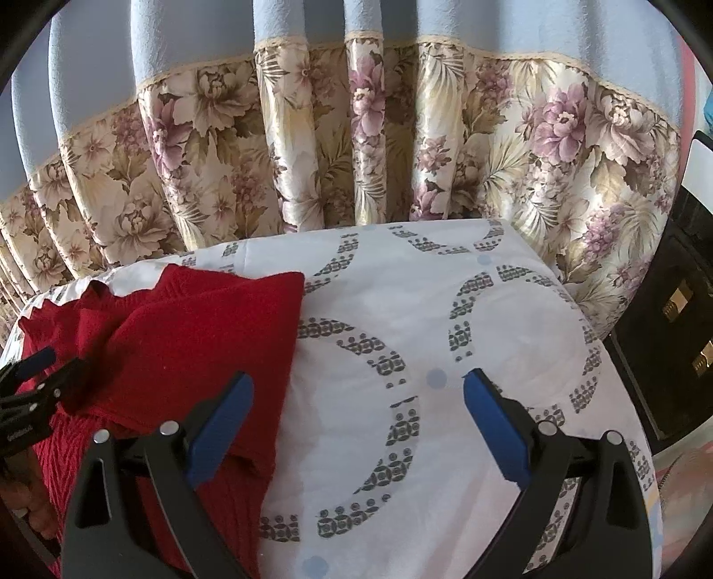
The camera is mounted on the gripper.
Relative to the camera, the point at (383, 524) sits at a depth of 11.8 cm.
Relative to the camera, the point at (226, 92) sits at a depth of 32.8 cm.
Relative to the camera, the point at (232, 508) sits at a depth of 10.7 cm.
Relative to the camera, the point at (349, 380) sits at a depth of 19.1 cm.
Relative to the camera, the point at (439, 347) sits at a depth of 20.6 cm.
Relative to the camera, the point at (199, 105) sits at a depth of 28.6 cm.
